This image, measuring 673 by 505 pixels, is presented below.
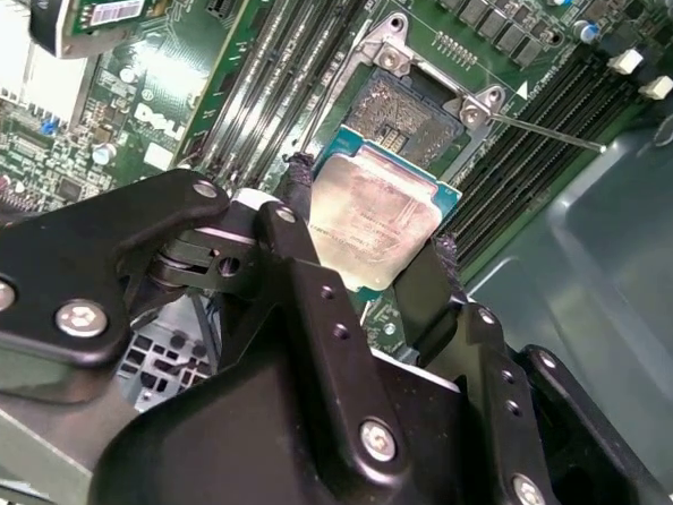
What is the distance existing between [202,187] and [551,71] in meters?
0.17

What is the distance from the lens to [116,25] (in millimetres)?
156

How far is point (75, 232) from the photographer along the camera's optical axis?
0.239 feet

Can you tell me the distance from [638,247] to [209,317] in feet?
0.70

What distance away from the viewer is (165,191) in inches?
3.76

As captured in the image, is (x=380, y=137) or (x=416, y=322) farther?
(x=380, y=137)

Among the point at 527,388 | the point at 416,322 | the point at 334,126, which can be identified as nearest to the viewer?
the point at 527,388

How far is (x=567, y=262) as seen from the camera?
213mm

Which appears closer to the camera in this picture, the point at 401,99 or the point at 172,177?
the point at 172,177

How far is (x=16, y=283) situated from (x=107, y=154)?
19.0cm

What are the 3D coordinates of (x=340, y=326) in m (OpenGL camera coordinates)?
(0.001, -0.013, -0.079)

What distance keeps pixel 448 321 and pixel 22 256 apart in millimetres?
100

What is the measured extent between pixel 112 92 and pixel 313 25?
101mm

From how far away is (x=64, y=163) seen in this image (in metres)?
0.23

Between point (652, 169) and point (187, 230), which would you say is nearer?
point (187, 230)

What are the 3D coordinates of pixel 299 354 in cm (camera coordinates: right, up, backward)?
(-0.6, -1.7, -7.4)

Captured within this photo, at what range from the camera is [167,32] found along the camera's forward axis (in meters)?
0.20

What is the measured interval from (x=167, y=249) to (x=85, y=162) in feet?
0.57

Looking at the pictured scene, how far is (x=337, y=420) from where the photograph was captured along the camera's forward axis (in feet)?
0.20

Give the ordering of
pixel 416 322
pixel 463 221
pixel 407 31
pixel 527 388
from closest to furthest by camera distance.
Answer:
pixel 527 388
pixel 416 322
pixel 407 31
pixel 463 221

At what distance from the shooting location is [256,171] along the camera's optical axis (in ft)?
0.75

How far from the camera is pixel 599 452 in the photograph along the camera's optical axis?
90 millimetres

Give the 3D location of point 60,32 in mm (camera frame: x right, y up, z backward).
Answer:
(-84, 67, -134)
